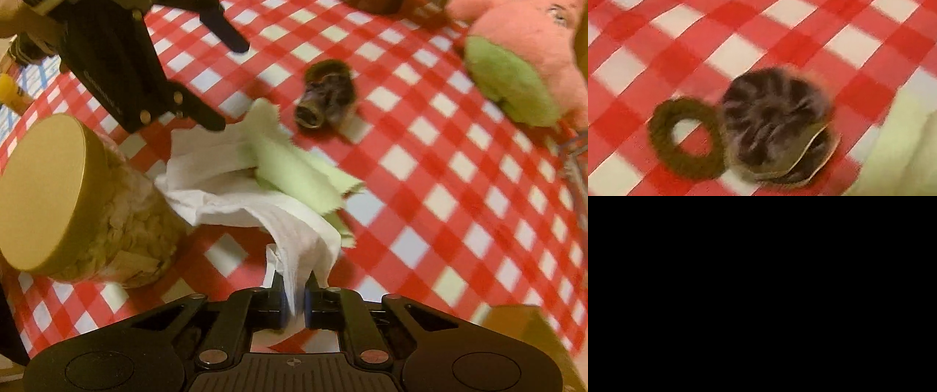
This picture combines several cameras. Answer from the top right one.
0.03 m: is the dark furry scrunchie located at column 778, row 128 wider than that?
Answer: yes
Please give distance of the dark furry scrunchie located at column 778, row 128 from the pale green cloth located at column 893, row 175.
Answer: 0.065 m
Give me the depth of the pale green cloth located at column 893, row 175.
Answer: 0.225 m
